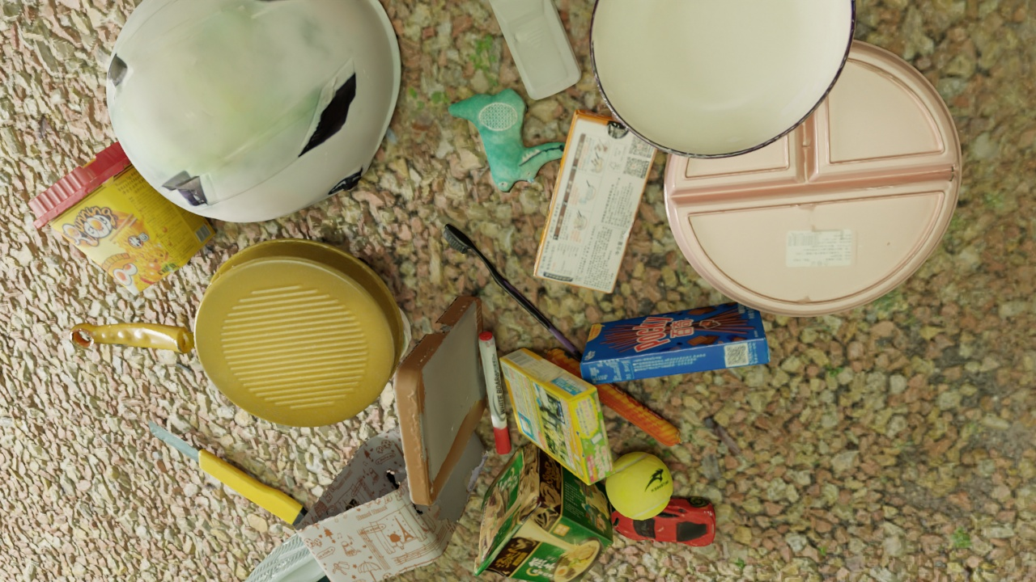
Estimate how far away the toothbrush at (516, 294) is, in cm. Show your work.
Edges: (443, 227), (580, 352)
True span across the line of sight: about 17.9 cm
Span in the image = sqrt((580 - 443)^2 + (352 - 227)^2) = 185 px
Focal length: about 740 px
Distance from the camera = focal length * true span / span in the image = 740 * 17.9 / 185 = 71.6 cm
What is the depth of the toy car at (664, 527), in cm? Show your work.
Edges: (611, 519), (715, 522)
True span across the line of sight: about 10.8 cm
Span in the image = sqrt((715 - 611)^2 + (522 - 519)^2) = 104 px
Distance from the camera = focal length * true span / span in the image = 740 * 10.8 / 104 = 76.8 cm
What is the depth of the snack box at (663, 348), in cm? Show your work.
Edges: (582, 354), (764, 331)
True span across the line of sight: about 16.3 cm
Span in the image = sqrt((764 - 582)^2 + (354 - 331)^2) = 183 px
Distance from the camera = focal length * true span / span in the image = 740 * 16.3 / 183 = 65.9 cm
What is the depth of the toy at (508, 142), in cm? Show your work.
Edges: (476, 94), (532, 183)
True span across the line of sight: about 9.2 cm
Span in the image = sqrt((532 - 476)^2 + (183 - 94)^2) = 105 px
Distance from the camera = focal length * true span / span in the image = 740 * 9.2 / 105 = 64.8 cm
